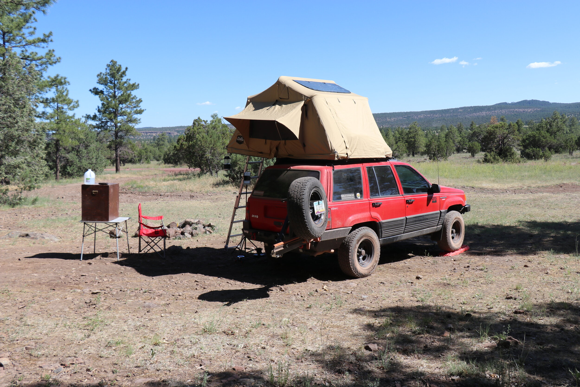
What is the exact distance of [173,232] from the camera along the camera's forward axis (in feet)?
34.5

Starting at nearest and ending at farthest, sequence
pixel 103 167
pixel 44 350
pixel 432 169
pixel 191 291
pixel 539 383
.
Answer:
1. pixel 539 383
2. pixel 44 350
3. pixel 191 291
4. pixel 432 169
5. pixel 103 167

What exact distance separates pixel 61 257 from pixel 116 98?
4210 centimetres

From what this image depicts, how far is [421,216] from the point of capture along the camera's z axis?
7828mm

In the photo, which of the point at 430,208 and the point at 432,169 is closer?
the point at 430,208

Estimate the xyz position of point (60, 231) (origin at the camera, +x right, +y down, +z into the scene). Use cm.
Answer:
(-626, 102, 1131)

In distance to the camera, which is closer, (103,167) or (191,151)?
(191,151)

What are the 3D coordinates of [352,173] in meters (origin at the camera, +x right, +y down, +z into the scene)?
(1.03, -0.32, 6.85)

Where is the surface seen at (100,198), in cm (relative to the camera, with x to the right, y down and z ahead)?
(-357, 9, 780)

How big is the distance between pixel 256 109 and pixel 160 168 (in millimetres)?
47623

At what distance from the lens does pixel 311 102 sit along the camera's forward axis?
6.84 meters

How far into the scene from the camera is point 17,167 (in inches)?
615

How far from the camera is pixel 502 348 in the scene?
160 inches

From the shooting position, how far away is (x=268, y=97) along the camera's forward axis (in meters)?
7.62

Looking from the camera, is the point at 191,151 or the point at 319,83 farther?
the point at 191,151

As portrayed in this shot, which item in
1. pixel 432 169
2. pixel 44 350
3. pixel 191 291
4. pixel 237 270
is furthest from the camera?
pixel 432 169

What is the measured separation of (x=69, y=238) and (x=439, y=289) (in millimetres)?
8857

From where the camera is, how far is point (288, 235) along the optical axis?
20.8 ft

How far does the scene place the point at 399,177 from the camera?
764 centimetres

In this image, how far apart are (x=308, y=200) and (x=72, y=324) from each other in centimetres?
323

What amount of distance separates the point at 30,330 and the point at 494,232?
993 cm

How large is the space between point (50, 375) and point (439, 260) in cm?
669

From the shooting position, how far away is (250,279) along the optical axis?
22.7ft
